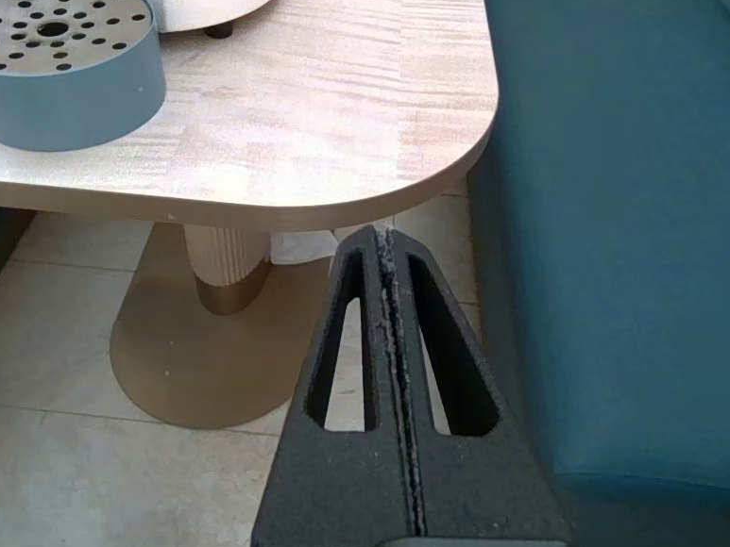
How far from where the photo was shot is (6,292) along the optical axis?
116.7 centimetres

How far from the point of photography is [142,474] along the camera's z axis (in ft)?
3.136

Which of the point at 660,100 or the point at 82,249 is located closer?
the point at 660,100

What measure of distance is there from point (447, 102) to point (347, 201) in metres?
0.102

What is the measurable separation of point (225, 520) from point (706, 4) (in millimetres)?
1242

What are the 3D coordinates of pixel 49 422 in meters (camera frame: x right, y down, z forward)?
(-0.537, 0.254, 0.995)

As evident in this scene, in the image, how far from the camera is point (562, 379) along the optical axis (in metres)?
0.620

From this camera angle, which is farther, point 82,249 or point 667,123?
point 82,249

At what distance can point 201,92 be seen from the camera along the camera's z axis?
388 mm

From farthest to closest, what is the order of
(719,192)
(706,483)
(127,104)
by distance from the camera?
(719,192) → (706,483) → (127,104)

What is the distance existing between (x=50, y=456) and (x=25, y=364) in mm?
201

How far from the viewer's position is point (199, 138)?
35.7cm

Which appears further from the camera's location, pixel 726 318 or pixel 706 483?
pixel 726 318

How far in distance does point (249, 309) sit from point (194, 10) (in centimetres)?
81.5

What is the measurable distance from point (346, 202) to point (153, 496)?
0.789 metres

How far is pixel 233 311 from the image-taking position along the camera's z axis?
1.169m

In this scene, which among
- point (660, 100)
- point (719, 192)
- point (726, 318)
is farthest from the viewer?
point (660, 100)

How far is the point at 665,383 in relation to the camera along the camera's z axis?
61.9 centimetres

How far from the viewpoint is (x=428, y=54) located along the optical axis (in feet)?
1.357

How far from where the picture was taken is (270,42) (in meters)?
0.428

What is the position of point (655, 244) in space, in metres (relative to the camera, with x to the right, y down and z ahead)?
(0.342, -0.034, 0.746)

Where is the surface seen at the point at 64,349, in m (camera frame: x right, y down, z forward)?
(-0.559, 0.141, 1.093)

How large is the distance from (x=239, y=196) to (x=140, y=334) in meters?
0.894
